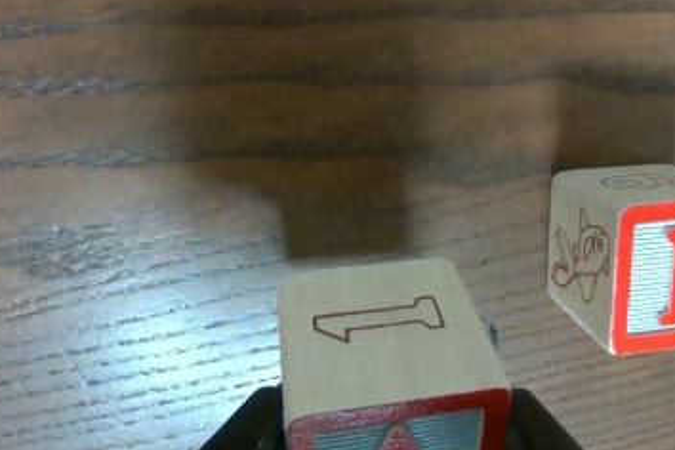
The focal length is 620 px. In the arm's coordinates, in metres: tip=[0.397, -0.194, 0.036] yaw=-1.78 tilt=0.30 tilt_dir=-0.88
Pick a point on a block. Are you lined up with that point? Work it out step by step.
Block: pixel (656, 229)
Spot straight below the gripper: (381, 419)
Offset right in the image ≈ 0.052 m
Offset up in the image ≈ 0.025 m
Image right, in the arm's axes = (cos(yaw), sin(yaw)) = (cos(-1.78), sin(-1.78)) = (-0.208, -0.978)
Image up, in the arm's axes = (-sin(yaw), cos(yaw)) = (0.978, -0.208)
Move = offset right × image right + offset up × image up = 0.052 × (-0.208, -0.978) + 0.025 × (0.978, -0.208) = (0.014, -0.056) m
Target = tip + move = (0.397, -0.194) + (0.014, -0.056) = (0.411, -0.250) m
Length of the move = √(0.014² + (-0.056)²) = 0.058 m
Lined up (within 0.02 m)? 0.058 ≥ 0.02, so no
